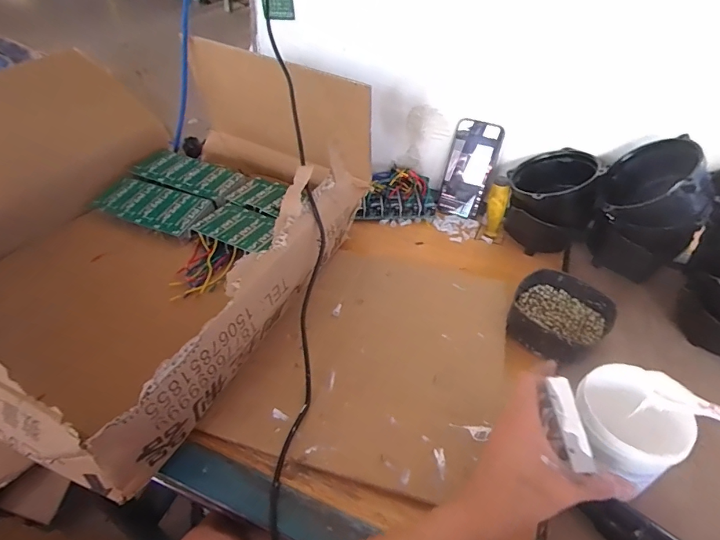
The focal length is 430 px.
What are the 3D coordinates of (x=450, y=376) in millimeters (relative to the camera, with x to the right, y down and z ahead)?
(109, 128, 519)

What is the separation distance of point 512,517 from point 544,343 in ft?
0.79

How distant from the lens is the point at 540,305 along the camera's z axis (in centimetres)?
60.5

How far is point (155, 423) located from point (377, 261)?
0.39 metres

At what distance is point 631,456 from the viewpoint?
0.38 m

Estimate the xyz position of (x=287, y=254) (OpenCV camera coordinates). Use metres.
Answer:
(-0.085, -0.019, 0.508)

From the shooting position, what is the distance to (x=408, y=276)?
654 millimetres

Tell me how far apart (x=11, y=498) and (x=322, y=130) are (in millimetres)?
1170

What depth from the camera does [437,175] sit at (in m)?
0.84

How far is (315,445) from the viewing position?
1.482 ft

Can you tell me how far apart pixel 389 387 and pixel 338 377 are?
0.06 meters

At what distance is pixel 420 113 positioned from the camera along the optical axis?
77.2 cm

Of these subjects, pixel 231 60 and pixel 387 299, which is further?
pixel 231 60

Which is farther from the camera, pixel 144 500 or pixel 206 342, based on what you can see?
pixel 144 500

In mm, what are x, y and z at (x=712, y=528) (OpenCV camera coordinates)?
(347, 254, 424)

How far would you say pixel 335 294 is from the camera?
0.61 metres

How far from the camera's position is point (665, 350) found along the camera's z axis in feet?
1.91

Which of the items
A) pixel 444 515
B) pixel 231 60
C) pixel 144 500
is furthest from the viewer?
pixel 144 500

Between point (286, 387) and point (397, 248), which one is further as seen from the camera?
point (397, 248)

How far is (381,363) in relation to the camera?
1.752 feet

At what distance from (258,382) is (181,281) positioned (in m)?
0.16

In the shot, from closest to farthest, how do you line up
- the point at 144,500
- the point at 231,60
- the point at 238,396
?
the point at 238,396 < the point at 231,60 < the point at 144,500

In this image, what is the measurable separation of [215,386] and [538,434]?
12.41 inches
